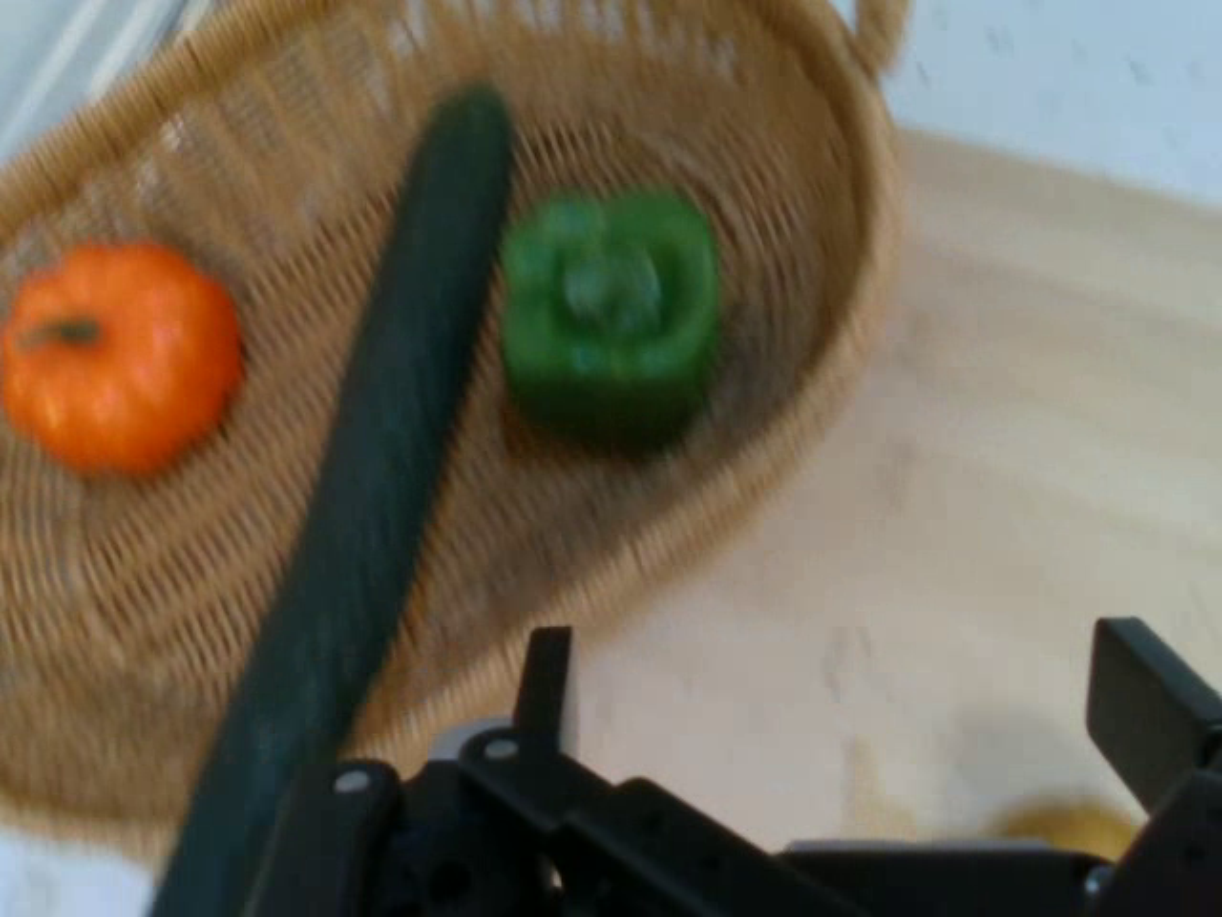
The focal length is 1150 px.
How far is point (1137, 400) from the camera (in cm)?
37.0
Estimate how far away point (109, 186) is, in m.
0.423
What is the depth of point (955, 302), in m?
0.396
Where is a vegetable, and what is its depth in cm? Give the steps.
Pixel: (121, 339)
Edge pixels: (122, 245), (122, 470)
Size in pixels = 470 - 245 = 225 px
Physical size ≈ 7.8 cm
Depth = focal length × physical size / size in pixels = 1150 × 7.8 / 225 = 39.9 cm
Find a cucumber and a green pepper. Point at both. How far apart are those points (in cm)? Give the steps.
Cucumber: pixel (325, 639), depth ≈ 31.5 cm
Green pepper: pixel (613, 306), depth ≈ 33.0 cm
Offset across the image ≈ 12.1 cm
Depth offset = 33.0 - 31.5 = 1.5 cm
Distance = √(offset across the image² + depth offset²) = √(12.1² + 1.5²) = 12.2 cm
